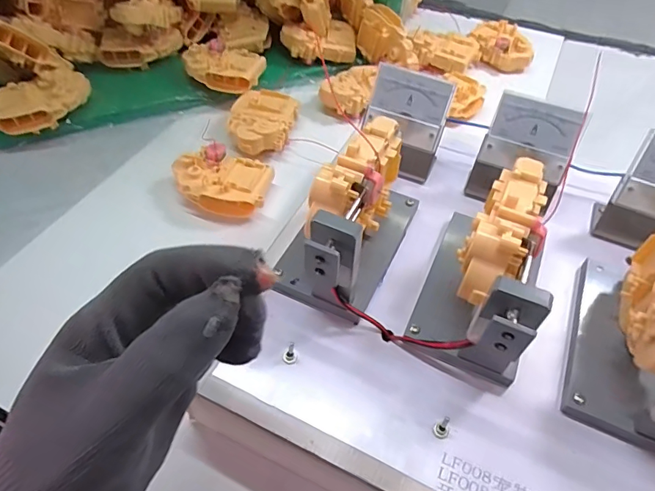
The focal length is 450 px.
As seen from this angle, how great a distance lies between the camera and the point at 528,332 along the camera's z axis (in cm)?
20.6

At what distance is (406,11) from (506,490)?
1.775 ft

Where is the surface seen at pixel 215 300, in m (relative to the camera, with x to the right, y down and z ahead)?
(-0.038, 0.019, 0.152)

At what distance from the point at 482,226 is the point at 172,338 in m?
0.175

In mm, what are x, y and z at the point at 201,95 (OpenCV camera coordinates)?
(-152, -181, 539)

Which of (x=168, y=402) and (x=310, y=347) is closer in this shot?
(x=168, y=402)

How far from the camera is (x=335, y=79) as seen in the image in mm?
537

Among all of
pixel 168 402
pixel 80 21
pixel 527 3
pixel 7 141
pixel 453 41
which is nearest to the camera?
pixel 168 402

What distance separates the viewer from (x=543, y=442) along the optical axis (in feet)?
0.815

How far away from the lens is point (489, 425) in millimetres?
253

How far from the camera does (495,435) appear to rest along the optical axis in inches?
9.83

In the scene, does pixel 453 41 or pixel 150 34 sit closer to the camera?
pixel 150 34

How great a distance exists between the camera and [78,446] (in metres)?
0.141

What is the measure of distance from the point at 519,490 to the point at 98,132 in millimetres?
525

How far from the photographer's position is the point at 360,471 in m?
0.238

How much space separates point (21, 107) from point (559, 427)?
0.568 meters

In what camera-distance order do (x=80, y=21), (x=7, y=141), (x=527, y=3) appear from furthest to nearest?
(x=527, y=3)
(x=80, y=21)
(x=7, y=141)

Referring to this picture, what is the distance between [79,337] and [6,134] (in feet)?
1.399

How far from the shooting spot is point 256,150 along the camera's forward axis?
0.475 metres

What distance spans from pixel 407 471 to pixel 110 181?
0.407 m

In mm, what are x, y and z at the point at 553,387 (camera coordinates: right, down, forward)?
(137, 86, 269)

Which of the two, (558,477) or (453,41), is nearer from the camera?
(558,477)

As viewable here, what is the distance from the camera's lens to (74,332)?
163 mm
